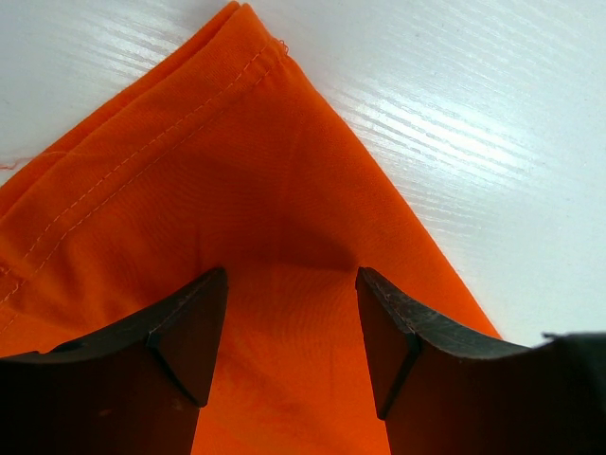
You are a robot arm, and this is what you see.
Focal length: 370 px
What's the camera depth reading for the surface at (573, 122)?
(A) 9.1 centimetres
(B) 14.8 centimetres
(B) 14.8 centimetres
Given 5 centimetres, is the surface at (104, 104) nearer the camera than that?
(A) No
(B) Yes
(A) No
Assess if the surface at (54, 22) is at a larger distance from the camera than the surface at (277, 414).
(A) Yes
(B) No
(B) No
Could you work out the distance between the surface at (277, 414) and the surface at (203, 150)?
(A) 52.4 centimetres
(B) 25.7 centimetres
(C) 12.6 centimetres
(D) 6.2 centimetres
(C) 12.6 centimetres
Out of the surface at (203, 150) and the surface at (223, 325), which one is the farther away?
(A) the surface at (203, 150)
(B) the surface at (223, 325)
(B) the surface at (223, 325)
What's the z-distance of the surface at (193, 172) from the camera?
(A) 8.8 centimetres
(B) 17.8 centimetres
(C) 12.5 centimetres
(C) 12.5 centimetres
